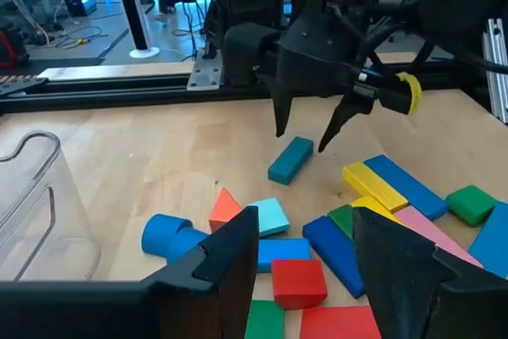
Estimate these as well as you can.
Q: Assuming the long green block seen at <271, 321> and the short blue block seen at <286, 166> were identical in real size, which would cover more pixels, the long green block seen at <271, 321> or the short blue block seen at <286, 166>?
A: the long green block
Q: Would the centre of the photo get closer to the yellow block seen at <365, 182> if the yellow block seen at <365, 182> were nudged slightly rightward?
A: no
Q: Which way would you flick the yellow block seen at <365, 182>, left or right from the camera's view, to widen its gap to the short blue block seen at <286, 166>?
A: right
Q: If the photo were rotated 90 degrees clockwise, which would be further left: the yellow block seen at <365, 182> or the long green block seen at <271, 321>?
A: the long green block
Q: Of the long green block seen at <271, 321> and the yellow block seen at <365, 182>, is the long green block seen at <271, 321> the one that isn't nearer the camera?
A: no
